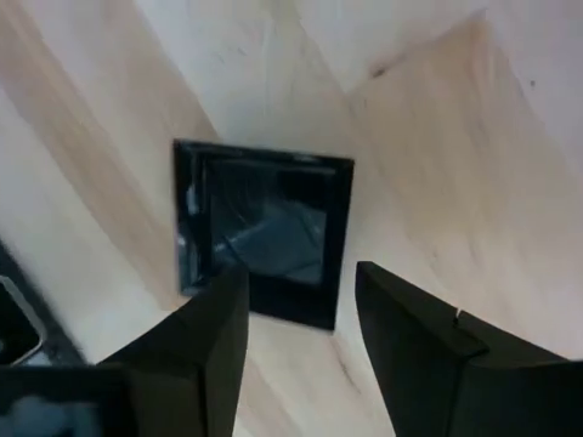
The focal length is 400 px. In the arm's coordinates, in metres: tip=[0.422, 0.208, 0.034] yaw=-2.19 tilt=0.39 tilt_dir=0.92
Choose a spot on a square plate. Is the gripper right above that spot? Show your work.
Square plate: pixel (265, 233)
Where the gripper would land: (340, 238)
Error right in the image ~ -0.027 m
Error up in the image ~ -0.002 m
Image right, in the arm's axes = (cos(yaw), sin(yaw)) = (cos(-2.19), sin(-2.19)) = (-0.580, -0.814)
Image up, in the arm's axes = (-sin(yaw), cos(yaw)) = (0.814, -0.580)
Move = error right * image right + error up * image up = -0.027 * (-0.580, -0.814) + (-0.002) * (0.814, -0.580) = (0.014, 0.023) m
Target = tip + move = (0.422, 0.208) + (0.014, 0.023) = (0.436, 0.231) m
Length of the move = sqrt(0.014**2 + 0.023**2) = 0.027 m
Lined up (within 0.02 m)? 0.027 >= 0.02, so no
